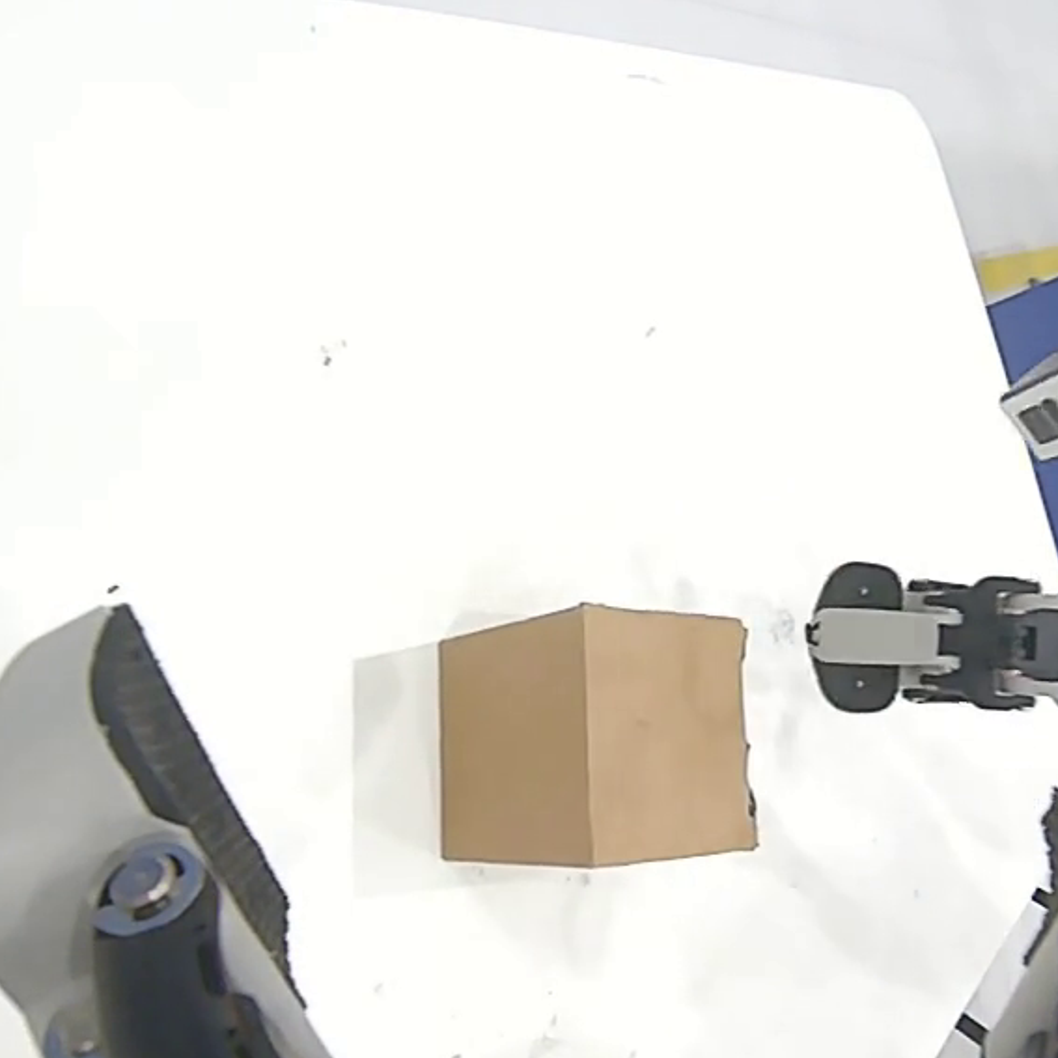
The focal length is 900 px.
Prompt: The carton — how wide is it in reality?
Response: Probably around 10.9 cm.

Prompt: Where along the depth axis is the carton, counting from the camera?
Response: Looks like 27.8 cm.

